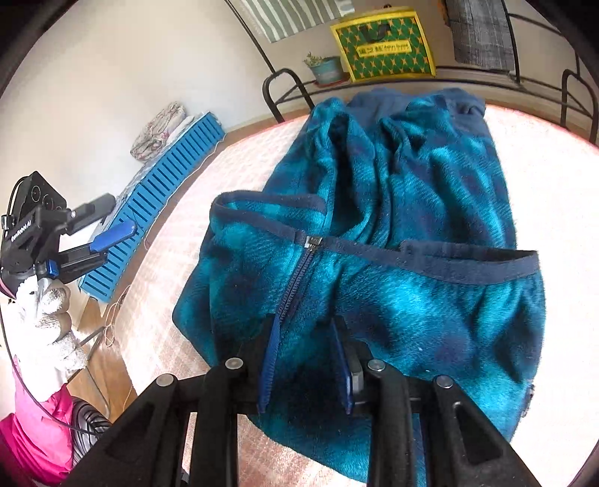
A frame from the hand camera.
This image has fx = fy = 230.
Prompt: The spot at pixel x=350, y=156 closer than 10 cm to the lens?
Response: No

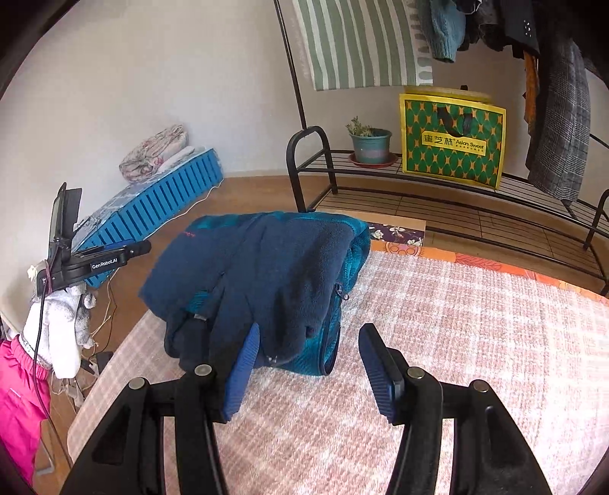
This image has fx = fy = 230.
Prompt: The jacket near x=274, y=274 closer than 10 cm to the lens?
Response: No

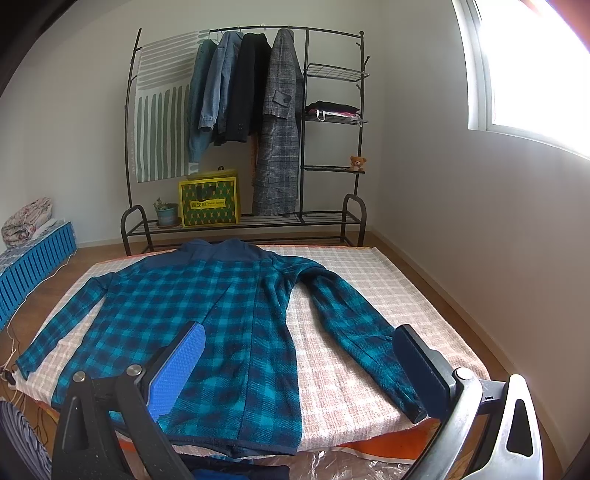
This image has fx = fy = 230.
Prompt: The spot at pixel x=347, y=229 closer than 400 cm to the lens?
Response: Yes

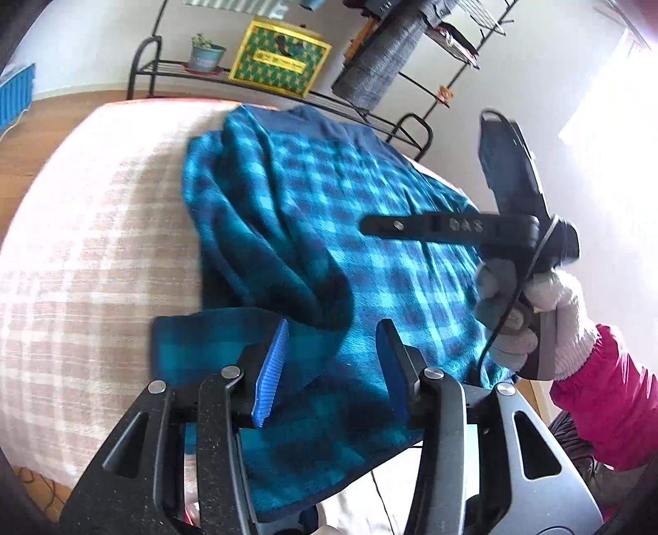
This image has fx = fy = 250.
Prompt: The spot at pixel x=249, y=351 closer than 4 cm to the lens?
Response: No

